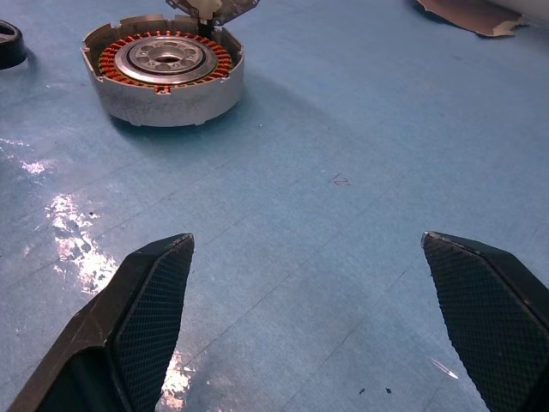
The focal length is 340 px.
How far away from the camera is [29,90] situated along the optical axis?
22.3cm

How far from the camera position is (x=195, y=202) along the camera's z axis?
17.9 centimetres

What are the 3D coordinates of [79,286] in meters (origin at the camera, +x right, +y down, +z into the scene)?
(-0.082, 0.034, 0.144)

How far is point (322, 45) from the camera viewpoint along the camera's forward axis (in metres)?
0.31

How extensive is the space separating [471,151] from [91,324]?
25.2 centimetres

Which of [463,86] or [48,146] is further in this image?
[463,86]

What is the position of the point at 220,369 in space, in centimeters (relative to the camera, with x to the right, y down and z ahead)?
(-1.9, 6.2, 12.9)

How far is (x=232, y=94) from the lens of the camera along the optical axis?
0.22m

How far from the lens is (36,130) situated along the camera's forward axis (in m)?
0.20

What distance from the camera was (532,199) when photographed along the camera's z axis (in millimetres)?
209

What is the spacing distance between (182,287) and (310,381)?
0.07m

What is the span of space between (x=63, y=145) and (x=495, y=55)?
0.40 m

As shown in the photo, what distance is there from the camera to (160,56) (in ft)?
0.73

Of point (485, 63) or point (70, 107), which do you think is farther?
point (485, 63)

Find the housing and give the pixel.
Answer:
[164,74]

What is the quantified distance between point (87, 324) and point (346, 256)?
128 mm

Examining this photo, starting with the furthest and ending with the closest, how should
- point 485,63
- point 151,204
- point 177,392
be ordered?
point 485,63
point 151,204
point 177,392

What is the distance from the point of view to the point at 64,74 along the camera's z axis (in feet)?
0.78
